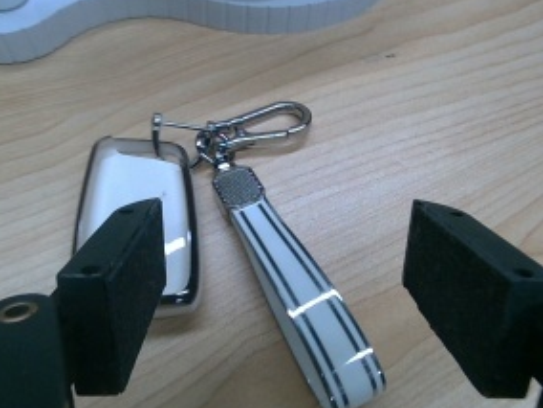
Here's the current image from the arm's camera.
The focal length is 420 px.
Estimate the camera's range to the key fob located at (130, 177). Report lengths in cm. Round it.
about 15 cm

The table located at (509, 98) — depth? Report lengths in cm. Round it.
about 20 cm

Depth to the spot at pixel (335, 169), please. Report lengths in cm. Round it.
about 17 cm

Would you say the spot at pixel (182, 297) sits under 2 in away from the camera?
no

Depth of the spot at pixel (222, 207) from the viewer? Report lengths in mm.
about 152 mm

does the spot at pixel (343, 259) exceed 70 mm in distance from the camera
yes

